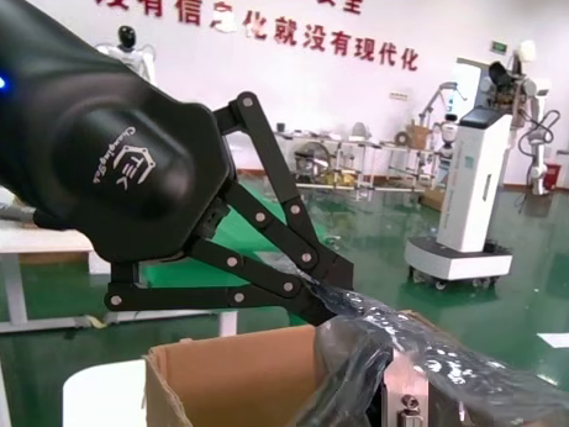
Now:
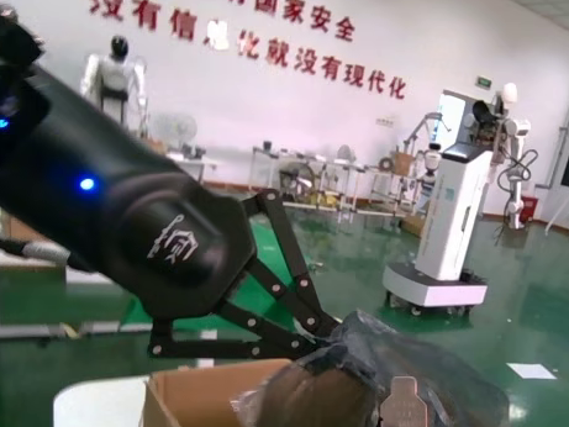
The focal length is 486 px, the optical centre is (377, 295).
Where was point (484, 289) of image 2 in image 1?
[509, 259]
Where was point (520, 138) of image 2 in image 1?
[540, 99]
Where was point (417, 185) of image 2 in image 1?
[435, 159]
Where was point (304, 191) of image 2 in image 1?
[320, 172]
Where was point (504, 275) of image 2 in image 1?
[529, 245]
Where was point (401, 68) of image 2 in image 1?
[413, 38]
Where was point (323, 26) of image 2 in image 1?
[330, 0]
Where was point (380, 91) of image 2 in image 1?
[392, 64]
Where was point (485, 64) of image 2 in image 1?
[500, 27]
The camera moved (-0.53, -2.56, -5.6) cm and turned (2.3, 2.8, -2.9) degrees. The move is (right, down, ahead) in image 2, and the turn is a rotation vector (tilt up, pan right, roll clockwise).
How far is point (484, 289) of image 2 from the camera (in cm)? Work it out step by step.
Match in image 1: (509, 259)
Lens distortion: small
With the camera's turn undone = (509, 259) rotated by (-2.3, -2.8, 2.9) degrees = (485, 285)
Shift in y = 285 − 289 = -4 px, too small to triangulate
Estimated depth ≈ 352.4 cm
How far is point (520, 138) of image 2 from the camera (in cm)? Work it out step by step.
Match in image 1: (540, 99)
Lens distortion: small
With the camera's turn undone = (540, 99) rotated by (-2.3, -2.8, 2.9) degrees = (521, 132)
Shift in y = 132 − 138 = -6 px, too small to triangulate
Estimated depth ≈ 310.1 cm
